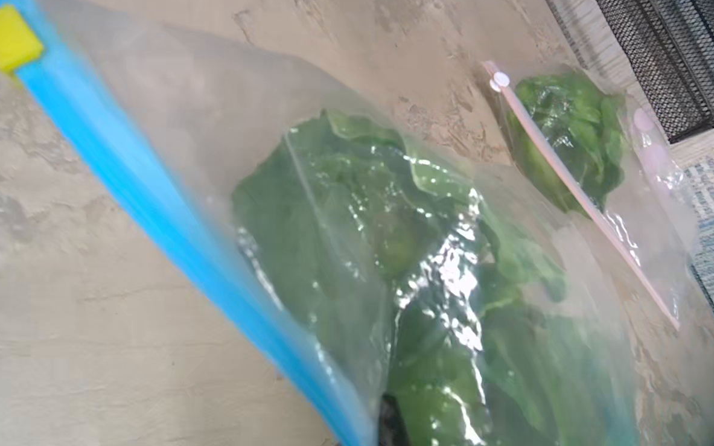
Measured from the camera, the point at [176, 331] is 223 millimetres away.
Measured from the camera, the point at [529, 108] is 354 millimetres away.
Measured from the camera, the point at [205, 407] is 219 millimetres away.
